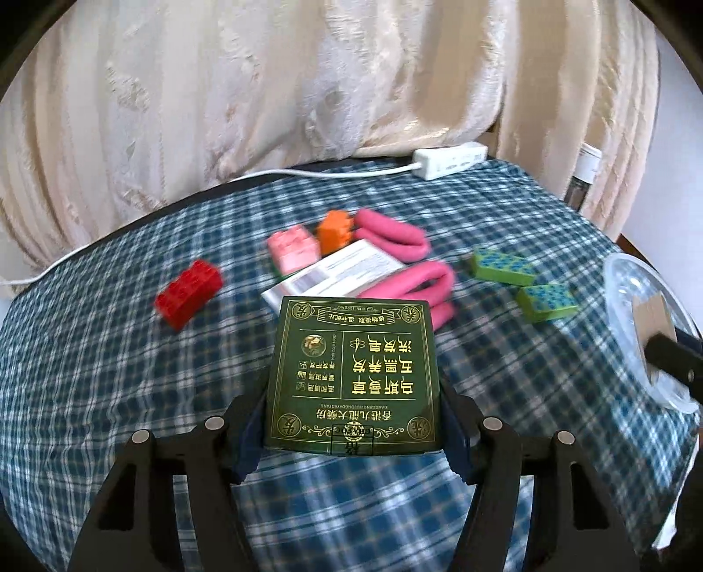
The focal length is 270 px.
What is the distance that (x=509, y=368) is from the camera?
0.549 feet

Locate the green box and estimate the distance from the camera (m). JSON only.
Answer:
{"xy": [354, 374], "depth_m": 0.097}

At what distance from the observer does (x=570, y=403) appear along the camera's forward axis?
14.2 cm

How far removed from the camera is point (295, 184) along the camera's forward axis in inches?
14.60

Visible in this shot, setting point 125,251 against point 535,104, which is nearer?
point 125,251

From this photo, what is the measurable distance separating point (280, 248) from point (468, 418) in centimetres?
17.3

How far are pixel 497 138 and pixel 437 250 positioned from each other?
0.43 m

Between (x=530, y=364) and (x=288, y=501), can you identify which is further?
(x=530, y=364)

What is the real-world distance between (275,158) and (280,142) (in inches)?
1.38

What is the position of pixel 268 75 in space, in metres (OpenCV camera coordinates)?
(-0.117, -0.310, 0.268)

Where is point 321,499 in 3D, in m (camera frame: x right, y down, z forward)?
(-0.017, 0.110, 0.117)

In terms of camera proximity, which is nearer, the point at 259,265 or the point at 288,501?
the point at 288,501

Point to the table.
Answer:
[110,352]

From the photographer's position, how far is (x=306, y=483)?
0.406 feet

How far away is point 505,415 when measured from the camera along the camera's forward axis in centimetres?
14.5

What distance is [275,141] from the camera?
34.8 centimetres

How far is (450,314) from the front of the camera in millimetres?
191

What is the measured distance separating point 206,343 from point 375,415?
0.15 m

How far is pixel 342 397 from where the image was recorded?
9.3 cm
